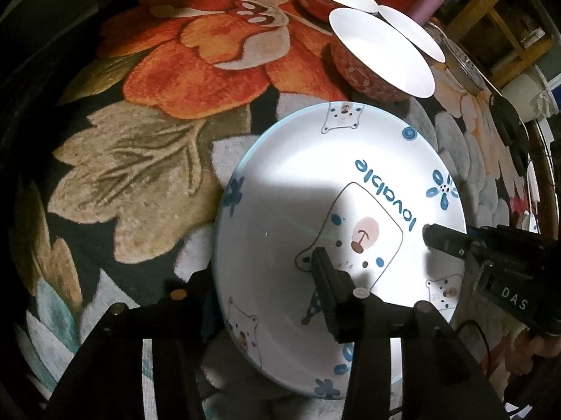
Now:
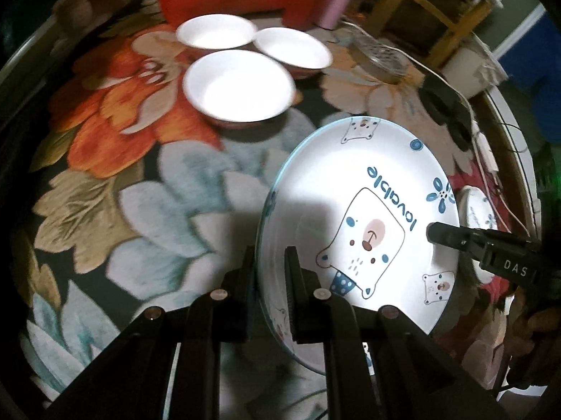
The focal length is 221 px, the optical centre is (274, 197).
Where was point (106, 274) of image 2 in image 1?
[174, 269]
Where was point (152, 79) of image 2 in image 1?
[254, 19]
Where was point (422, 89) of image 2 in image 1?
[494, 107]
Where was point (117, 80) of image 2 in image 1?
[203, 12]
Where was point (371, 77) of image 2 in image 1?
[459, 84]
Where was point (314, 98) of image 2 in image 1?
hidden
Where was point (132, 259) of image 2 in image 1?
hidden
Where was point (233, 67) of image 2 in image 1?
[366, 32]
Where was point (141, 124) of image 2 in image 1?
[246, 63]
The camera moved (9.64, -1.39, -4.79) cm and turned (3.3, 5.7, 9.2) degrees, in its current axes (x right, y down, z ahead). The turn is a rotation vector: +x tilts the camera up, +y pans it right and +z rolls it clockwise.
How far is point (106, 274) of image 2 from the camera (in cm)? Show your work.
Same point in image 1: (174, 269)
Lens distortion: too large to triangulate
Depth by eye: about 15.5 cm
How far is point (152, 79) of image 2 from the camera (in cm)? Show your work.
Same point in image 1: (254, 19)
Lens distortion: too large to triangulate
Depth by eye: about 23.3 cm
